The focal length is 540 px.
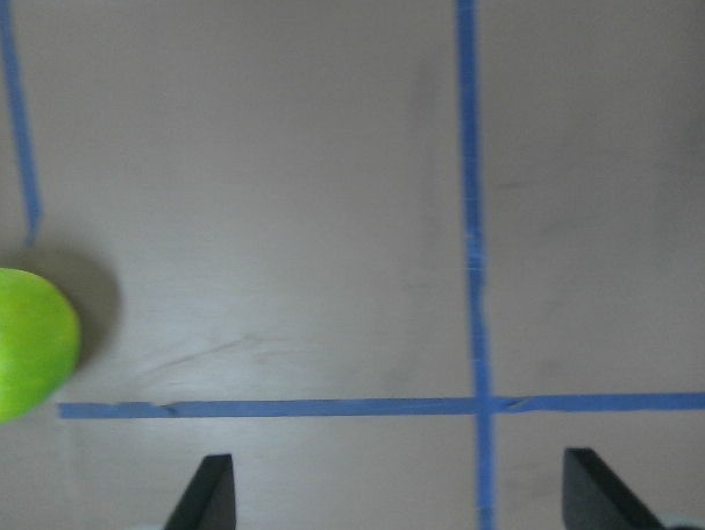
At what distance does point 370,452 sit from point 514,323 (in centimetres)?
10.7

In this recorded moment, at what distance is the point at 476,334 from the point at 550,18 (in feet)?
0.53

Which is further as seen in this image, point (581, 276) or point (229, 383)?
point (229, 383)

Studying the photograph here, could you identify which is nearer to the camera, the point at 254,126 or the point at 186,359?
the point at 254,126

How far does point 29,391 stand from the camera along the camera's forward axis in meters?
0.27

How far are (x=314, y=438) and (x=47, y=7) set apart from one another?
10.63 inches

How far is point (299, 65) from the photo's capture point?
0.900 feet

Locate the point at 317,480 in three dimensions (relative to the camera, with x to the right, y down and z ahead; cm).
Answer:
(-2.0, 12.3, 30.7)

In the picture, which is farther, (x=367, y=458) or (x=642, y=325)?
(x=367, y=458)

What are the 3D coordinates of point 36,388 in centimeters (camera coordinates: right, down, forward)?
(-15.8, 6.2, 27.0)

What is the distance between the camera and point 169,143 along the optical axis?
286 millimetres

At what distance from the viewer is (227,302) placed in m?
0.30

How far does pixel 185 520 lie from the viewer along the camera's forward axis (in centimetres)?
11.3

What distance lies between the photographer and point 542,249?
277 mm

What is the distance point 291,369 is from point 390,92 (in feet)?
0.51

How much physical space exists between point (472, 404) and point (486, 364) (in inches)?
0.95

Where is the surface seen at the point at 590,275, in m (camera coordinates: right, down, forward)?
(0.122, 0.005, 0.277)

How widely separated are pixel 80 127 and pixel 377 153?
6.25 inches

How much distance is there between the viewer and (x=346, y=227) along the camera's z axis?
0.933 feet

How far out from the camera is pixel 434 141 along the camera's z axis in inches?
10.78

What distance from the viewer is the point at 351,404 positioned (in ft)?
0.98
